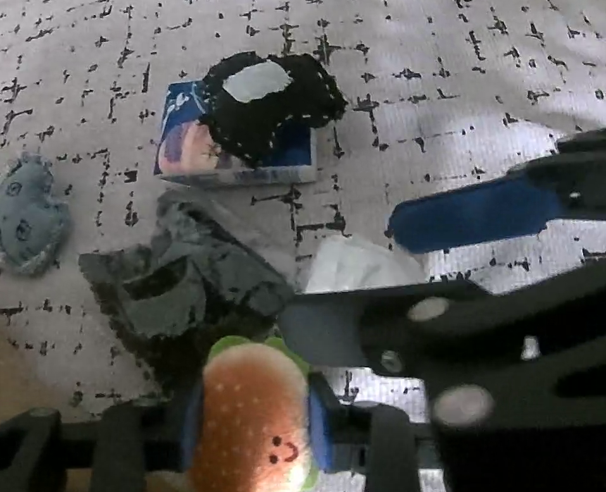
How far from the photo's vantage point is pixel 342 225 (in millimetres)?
196

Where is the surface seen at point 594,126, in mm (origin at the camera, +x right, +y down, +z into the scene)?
(141, -58, 190)

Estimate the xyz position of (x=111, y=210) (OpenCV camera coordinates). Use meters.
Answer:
(-0.095, -0.019, 0.220)

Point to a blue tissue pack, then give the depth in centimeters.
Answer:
(187,149), 19.9 centimeters

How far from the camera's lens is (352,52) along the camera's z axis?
0.23 m

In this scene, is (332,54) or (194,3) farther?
(194,3)

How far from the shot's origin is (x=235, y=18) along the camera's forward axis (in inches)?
9.94

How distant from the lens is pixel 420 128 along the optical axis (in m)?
0.20

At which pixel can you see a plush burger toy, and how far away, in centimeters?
(253,430), 12.5 centimeters

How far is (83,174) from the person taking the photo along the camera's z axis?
23.1cm

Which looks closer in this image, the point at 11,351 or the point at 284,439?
the point at 284,439

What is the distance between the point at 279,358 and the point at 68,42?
0.26 metres

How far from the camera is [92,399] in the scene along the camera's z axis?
0.601 ft

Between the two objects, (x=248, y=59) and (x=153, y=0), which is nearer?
(x=248, y=59)

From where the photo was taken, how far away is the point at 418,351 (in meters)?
0.07

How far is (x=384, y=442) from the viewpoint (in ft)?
0.28

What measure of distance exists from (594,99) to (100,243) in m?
0.26

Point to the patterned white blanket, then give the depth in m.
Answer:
(452,7), 0.234 m

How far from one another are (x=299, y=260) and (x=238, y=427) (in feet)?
0.27

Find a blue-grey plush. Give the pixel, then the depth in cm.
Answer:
(21, 216), 20.3 cm

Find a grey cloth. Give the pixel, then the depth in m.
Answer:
(180, 280), 0.170 m

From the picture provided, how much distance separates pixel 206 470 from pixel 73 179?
0.579 feet
